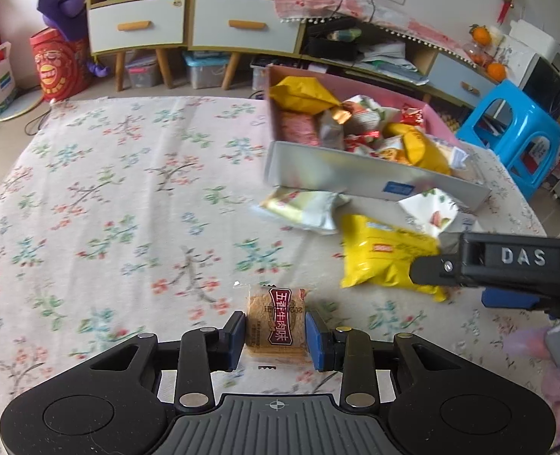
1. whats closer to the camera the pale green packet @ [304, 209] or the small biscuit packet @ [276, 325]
the small biscuit packet
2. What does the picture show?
A black gripper holds a small clear packet over a floral tablecloth, with a box of colourful packets behind it.
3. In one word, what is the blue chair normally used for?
Sitting
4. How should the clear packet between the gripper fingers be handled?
Grip it lightly by its sides so the contents don't get crushed.
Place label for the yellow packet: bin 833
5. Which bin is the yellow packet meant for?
The yellow packet is meant for bin 833.
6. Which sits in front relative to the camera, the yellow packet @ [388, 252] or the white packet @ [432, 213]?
the yellow packet
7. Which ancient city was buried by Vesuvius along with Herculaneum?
Pompeii
